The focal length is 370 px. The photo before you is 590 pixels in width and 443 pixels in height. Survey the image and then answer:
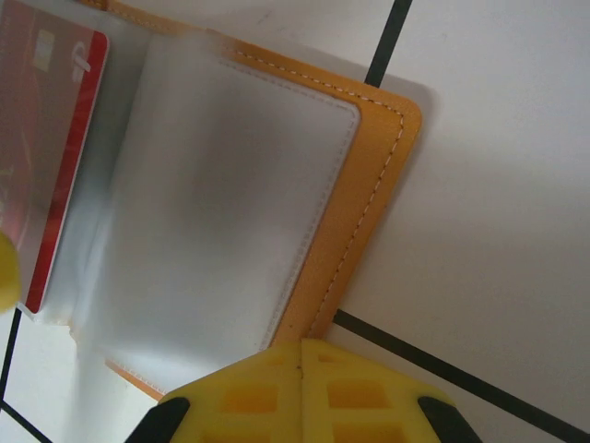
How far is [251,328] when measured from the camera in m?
0.098

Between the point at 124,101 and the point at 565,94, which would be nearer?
the point at 565,94

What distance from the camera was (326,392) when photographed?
0.218ft

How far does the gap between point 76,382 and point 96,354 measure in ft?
0.059

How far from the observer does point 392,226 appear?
86 millimetres

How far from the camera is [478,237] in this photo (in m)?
0.080

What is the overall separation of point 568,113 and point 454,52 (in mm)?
26

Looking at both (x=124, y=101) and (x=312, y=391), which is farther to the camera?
(x=124, y=101)

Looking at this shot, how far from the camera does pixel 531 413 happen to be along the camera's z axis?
0.078 m

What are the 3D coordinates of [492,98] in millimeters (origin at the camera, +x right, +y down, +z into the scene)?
(42, -27, 77)

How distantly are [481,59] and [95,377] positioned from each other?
0.149m

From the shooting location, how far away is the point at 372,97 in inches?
3.29

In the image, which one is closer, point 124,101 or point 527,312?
point 527,312

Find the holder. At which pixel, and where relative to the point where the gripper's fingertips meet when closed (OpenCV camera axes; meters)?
(374, 175), offset (0.017, -0.046, -0.008)

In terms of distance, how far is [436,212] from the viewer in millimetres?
82

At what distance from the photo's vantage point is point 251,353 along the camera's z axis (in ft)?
0.322

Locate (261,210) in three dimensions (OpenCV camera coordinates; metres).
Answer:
(-0.009, -0.004, 0.095)

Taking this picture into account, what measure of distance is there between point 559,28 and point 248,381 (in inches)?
3.65
